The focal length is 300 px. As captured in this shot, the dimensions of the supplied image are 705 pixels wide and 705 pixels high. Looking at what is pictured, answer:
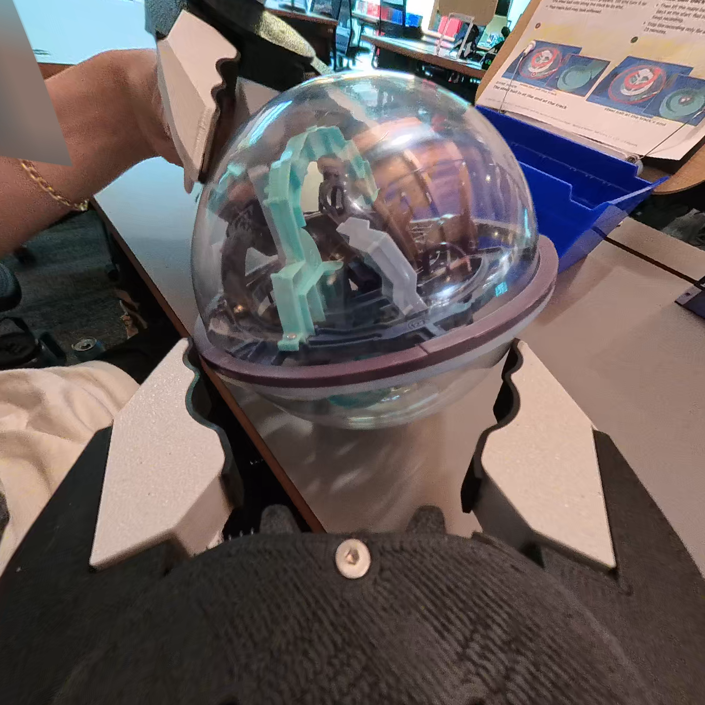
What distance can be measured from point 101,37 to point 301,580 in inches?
44.51

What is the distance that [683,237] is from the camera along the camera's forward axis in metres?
2.287

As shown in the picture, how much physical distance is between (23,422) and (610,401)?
1.388ft

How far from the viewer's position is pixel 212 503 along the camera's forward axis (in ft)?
0.214

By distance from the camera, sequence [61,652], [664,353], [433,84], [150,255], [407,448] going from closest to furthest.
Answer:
1. [61,652]
2. [433,84]
3. [407,448]
4. [150,255]
5. [664,353]

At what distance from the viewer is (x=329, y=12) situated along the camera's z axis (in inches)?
121.60

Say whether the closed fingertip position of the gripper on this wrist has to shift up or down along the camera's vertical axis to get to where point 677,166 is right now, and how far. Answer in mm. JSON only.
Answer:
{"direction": "up", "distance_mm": 205}

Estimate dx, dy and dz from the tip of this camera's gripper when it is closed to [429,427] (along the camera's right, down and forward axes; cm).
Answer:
(5.0, 6.4, 4.2)

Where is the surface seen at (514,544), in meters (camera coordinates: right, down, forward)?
(0.033, 0.040, 0.061)

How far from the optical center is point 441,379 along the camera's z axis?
3.87 inches

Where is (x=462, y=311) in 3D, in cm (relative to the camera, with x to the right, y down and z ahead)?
(3.1, -1.1, 8.3)

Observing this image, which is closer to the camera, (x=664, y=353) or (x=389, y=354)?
(x=389, y=354)

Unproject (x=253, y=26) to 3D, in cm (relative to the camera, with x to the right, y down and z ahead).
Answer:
(-5.3, -17.4, 15.8)

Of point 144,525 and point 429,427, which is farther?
point 429,427

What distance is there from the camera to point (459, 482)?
17.4 cm

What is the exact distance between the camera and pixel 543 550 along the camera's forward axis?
0.055 meters

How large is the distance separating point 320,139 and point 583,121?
1.635 feet

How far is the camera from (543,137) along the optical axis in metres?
0.409

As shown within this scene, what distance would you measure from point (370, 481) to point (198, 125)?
177 mm

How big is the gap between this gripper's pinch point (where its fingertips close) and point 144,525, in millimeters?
114

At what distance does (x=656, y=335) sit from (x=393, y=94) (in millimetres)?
385

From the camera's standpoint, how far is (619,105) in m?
0.375

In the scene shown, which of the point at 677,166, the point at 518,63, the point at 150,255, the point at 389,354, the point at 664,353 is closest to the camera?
the point at 389,354

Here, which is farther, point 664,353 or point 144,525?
point 664,353

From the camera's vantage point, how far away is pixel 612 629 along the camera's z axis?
45 mm

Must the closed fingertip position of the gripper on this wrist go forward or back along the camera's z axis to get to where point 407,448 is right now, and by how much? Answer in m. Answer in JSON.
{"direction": "forward", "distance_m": 0.030}

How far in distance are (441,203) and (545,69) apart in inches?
21.60
